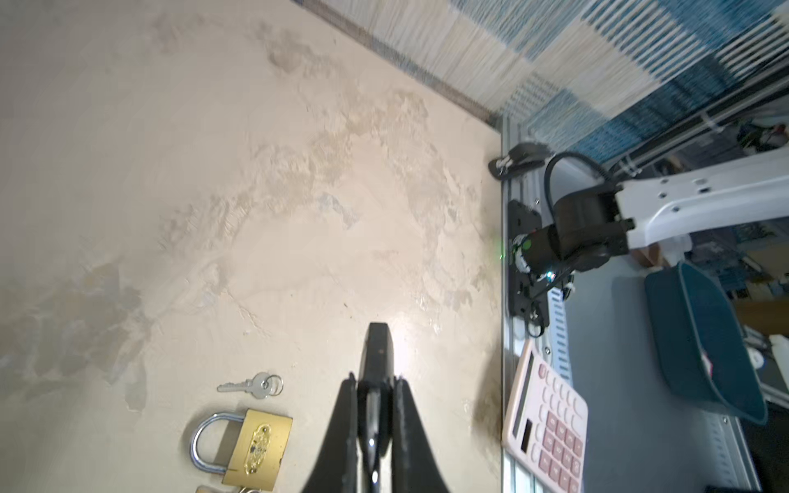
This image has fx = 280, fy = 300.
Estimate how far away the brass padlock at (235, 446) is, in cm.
21.9
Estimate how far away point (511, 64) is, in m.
0.515
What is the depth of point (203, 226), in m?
0.279
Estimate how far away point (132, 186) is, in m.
0.266
